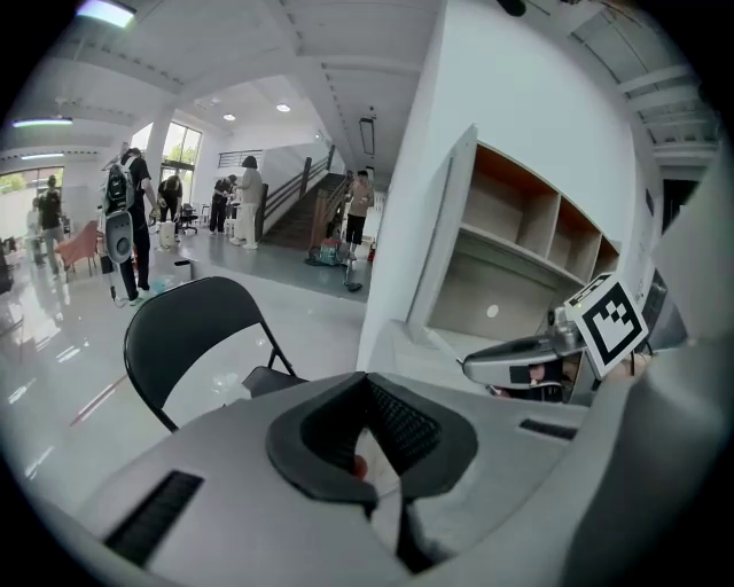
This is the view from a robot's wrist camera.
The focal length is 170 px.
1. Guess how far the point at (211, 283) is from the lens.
Approximately 39.9 cm
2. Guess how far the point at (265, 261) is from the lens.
Approximately 231.3 cm
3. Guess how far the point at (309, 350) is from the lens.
Approximately 137.1 cm
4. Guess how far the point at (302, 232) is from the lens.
Approximately 366.6 cm
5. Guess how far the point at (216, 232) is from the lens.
Approximately 319.4 cm
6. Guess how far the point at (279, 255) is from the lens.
Approximately 275.7 cm
